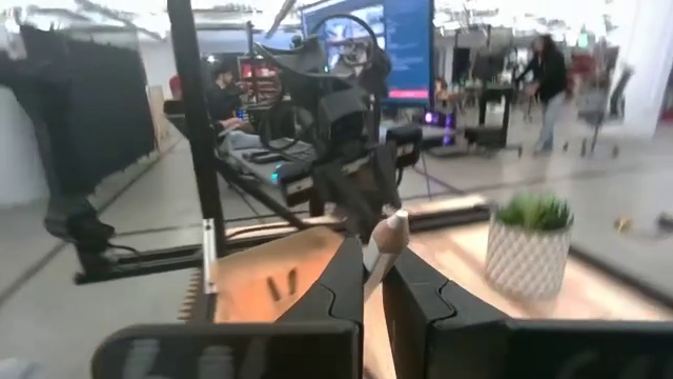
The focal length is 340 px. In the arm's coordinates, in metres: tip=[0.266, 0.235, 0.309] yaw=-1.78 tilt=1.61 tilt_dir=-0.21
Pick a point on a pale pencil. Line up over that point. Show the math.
Pale pencil: at (388, 237)
Going straight down, the gripper lands: below the image
Offset right in the image ≈ 0.003 m
Offset up in the image ≈ -0.018 m (as if seen from straight overhead; perspective puts the point's pixel above the landing spot)
Image right, in the arm's axes = (cos(yaw), sin(yaw)) = (cos(-1.78), sin(-1.78)) = (-0.208, -0.978)
Image up, in the arm's axes = (-sin(yaw), cos(yaw)) = (0.978, -0.208)
Move = offset right · image right + offset up · image up = 0.003 · (-0.208, -0.978) + (-0.018) · (0.978, -0.208) = (-0.018, 0.001) m
New position = tip + move = (0.266, 0.235) + (-0.018, 0.001) = (0.248, 0.236) m
Length of the move = √((-0.018)² + 0.001²) = 0.018 m
Lined up before the move (within 0.02 m)? 0.018 < 0.02, so yes
